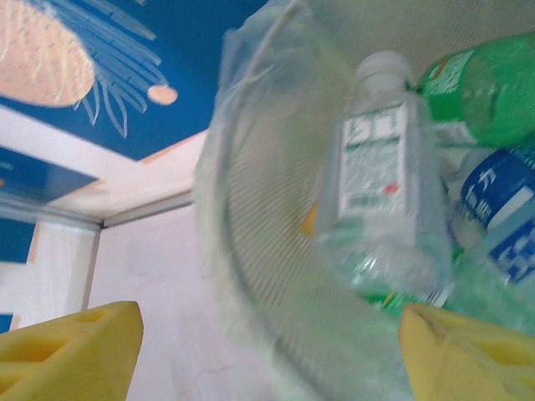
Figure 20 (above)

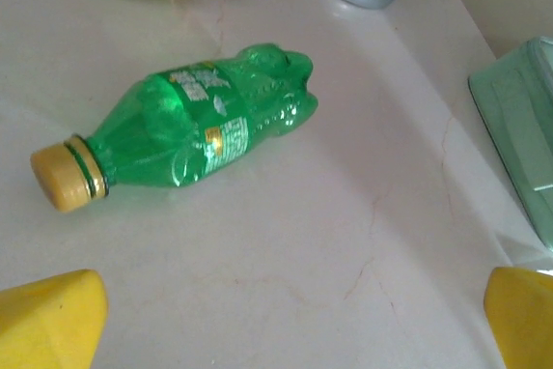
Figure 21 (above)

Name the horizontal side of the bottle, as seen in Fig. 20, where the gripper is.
Left.

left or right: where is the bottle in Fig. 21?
Left.

